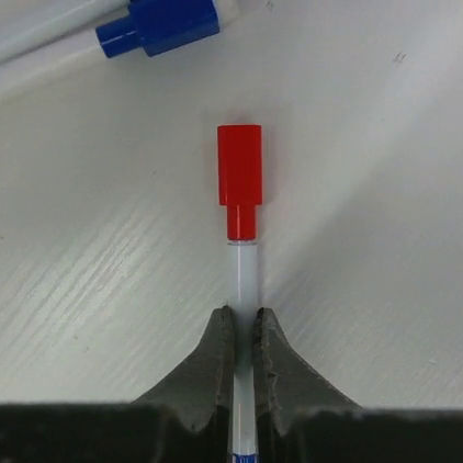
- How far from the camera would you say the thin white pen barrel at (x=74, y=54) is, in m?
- Its depth is about 0.145 m.
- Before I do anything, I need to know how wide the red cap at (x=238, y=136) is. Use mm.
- Just about 12 mm.
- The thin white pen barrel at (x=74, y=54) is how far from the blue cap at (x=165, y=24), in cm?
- roughly 3.2 cm
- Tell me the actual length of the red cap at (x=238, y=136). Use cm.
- I'd say 3.3 cm.
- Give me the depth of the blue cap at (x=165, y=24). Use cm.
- It's 13.5 cm away.
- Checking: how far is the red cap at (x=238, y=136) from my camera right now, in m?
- Depth: 0.137 m.
